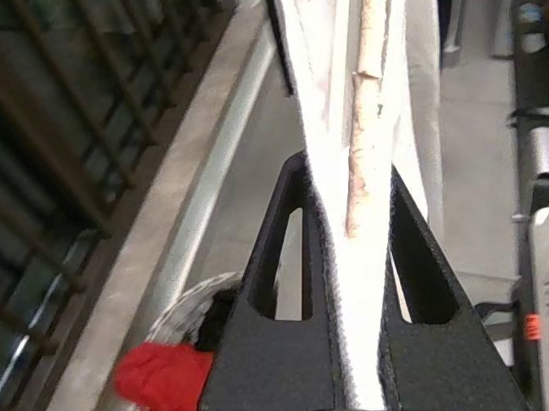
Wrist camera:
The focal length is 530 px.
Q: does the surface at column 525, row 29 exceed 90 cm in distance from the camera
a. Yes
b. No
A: b
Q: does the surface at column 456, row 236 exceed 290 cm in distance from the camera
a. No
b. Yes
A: a
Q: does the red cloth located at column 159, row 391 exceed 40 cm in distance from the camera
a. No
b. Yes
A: b
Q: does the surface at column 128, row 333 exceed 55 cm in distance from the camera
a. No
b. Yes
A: b
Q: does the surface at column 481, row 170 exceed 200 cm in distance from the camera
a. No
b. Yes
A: a
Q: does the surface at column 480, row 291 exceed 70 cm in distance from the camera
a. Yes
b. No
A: a
